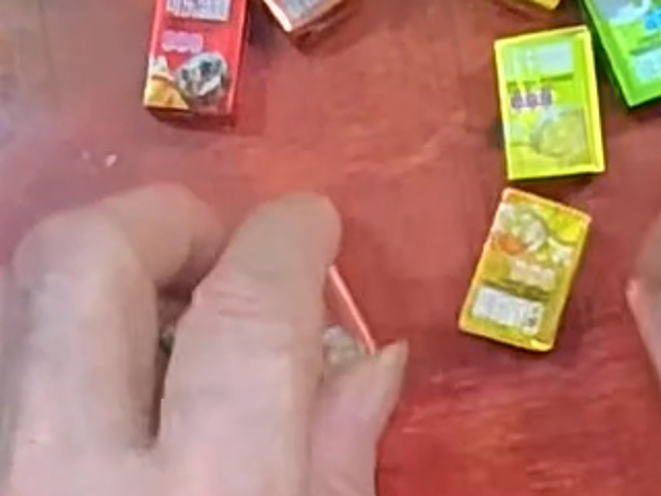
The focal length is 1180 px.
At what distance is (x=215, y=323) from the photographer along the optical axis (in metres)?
0.169

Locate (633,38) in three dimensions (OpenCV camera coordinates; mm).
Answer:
(52, -36, 206)

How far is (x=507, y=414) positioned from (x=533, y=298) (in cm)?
2.2

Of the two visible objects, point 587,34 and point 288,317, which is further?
point 587,34

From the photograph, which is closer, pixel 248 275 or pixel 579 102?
pixel 248 275

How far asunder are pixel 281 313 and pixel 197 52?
0.067 m

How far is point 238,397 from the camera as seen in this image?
160 mm

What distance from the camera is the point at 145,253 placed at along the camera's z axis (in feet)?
0.577

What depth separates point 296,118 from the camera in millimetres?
218

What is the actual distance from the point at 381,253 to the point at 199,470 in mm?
75

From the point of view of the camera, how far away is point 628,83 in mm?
206

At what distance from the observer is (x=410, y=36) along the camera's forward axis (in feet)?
0.715

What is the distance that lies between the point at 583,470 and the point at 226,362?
76 millimetres

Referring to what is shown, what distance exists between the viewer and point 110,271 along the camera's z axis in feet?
0.550

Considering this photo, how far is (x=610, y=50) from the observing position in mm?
206

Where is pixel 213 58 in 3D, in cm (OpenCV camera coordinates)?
(-2.1, -3.5, 21.7)

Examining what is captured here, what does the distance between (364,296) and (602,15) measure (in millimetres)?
64

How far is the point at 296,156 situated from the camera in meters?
0.217

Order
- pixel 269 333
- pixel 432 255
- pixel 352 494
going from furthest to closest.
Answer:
pixel 432 255
pixel 352 494
pixel 269 333

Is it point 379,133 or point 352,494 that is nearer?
point 352,494

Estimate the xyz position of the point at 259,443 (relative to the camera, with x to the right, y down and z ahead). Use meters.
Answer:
(-0.009, 0.026, 0.156)

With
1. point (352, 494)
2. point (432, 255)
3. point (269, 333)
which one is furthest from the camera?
point (432, 255)

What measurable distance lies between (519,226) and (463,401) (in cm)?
3.3
